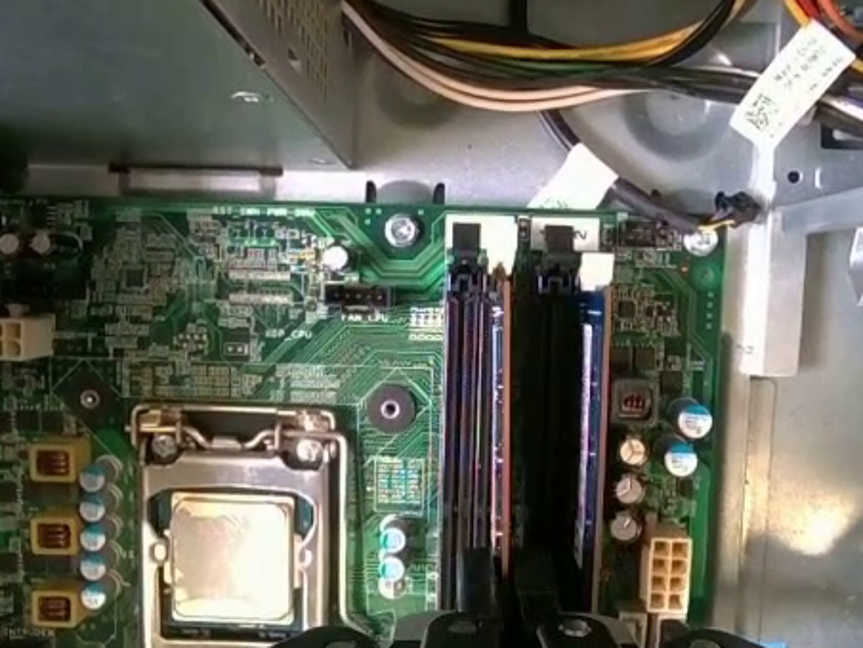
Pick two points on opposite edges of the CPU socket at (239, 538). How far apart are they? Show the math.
Physical size ~ 4.5 cm
Endpoints: (144, 538), (329, 538)
Size in the image = 329 - 144 = 185 px
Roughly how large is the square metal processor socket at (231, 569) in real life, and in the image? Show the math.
Physical size ~ 3.3 cm
Endpoints: (231, 492), (231, 622)
Size in the image = 622 - 492 = 130 px
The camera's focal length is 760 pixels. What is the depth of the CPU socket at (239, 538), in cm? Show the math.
Distance from the camera = focal length * physical size / size in the image = 760 * 4.5 / 185 = 18.5 cm
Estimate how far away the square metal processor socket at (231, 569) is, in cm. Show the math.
Distance from the camera = focal length * physical size / size in the image = 760 * 3.3 / 130 = 19.3 cm
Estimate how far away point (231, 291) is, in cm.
18.5
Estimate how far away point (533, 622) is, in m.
0.12
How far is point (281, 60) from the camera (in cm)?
11.1
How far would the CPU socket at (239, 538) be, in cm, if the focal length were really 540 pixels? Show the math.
Distance from the camera = focal length * physical size / size in the image = 540 * 4.5 / 185 = 13.1 cm
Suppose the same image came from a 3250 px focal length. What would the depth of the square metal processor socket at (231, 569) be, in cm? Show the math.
Distance from the camera = focal length * physical size / size in the image = 3250 * 3.3 / 130 = 82.5 cm
